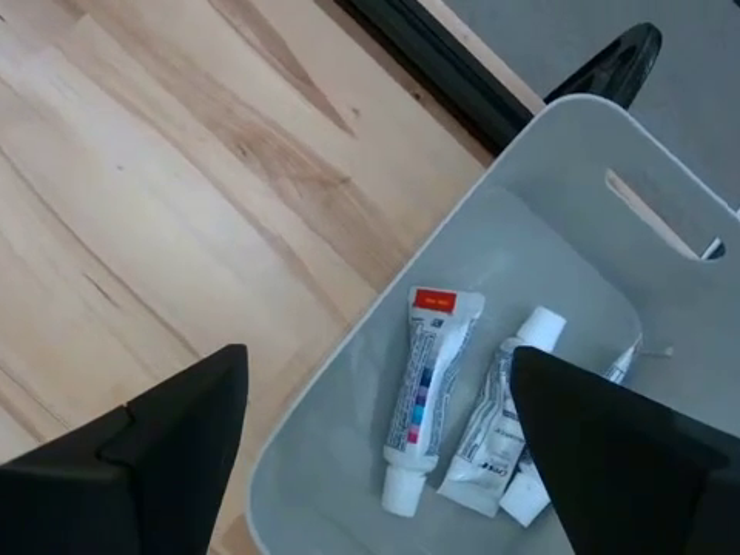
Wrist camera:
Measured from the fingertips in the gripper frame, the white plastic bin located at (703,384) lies 15 cm to the right, 6 cm down and 9 cm forward.
